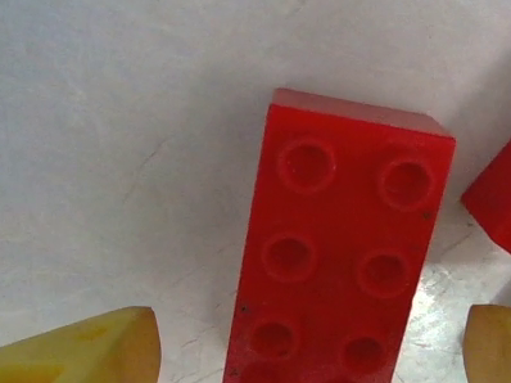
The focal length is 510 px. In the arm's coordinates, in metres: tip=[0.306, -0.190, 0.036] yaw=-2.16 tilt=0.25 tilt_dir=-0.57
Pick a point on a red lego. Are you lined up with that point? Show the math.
Red lego: at (339, 264)
Spot straight below the gripper: (310, 334)
Offset right in the image ~ 0.006 m
Offset up in the image ~ 0.015 m
Image right, in the arm's axes = (cos(yaw), sin(yaw)) = (cos(-2.16), sin(-2.16)) = (-0.556, -0.831)
Image up, in the arm's axes = (-sin(yaw), cos(yaw)) = (0.831, -0.556)
Move = offset right * image right + offset up * image up = 0.006 * (-0.556, -0.831) + 0.015 * (0.831, -0.556) = (0.009, -0.013) m
New position = tip + move = (0.306, -0.190) + (0.009, -0.013) = (0.315, -0.203) m
Length of the move = sqrt(0.009**2 + (-0.013)**2) = 0.016 m
Lined up (within 0.02 m)? 0.016 < 0.02, so yes
